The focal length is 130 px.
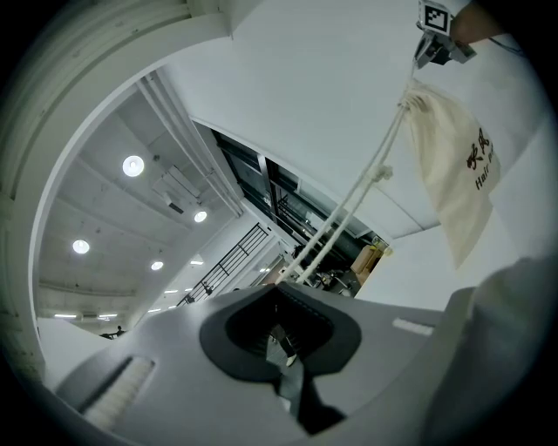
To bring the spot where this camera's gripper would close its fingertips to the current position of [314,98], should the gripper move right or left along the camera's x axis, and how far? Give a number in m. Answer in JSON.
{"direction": "right", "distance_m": 0.222}

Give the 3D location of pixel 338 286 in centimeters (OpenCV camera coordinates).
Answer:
(165.1, 178.7, 305.8)

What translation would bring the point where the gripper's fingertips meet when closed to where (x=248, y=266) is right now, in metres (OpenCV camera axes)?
(-1.327, 2.197, 5.829)

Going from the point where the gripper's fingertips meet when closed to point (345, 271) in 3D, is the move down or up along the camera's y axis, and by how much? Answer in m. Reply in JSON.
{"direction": "down", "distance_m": 1.390}

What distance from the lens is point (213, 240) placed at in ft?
21.746

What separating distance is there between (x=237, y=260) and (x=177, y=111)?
6164mm

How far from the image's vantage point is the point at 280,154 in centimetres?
129.6

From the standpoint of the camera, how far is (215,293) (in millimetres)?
5457

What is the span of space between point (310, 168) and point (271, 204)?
8.514 ft

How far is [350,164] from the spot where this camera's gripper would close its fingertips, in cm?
94.4

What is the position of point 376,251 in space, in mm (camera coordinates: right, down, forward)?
(890, 292, 989)

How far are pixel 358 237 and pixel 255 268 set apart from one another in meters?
5.367

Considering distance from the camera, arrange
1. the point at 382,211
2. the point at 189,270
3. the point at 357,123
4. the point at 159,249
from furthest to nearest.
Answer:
the point at 189,270 → the point at 159,249 → the point at 382,211 → the point at 357,123

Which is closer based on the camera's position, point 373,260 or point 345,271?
point 373,260

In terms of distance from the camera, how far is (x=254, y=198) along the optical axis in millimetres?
5384

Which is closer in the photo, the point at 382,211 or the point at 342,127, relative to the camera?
the point at 342,127

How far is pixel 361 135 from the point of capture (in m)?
0.592

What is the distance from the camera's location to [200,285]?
5.760 metres

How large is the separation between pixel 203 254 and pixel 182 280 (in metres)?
1.827

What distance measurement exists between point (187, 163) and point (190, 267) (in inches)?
205.89

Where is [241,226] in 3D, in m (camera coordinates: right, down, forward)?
(-1.811, 0.446, 6.867)

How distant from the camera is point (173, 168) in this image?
12.195 ft

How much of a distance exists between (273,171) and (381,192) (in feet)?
7.076

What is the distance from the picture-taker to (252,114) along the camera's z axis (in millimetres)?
1101

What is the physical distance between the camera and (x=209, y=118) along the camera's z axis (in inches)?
70.33

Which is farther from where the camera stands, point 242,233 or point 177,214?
point 242,233

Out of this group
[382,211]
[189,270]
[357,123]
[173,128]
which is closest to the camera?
[357,123]
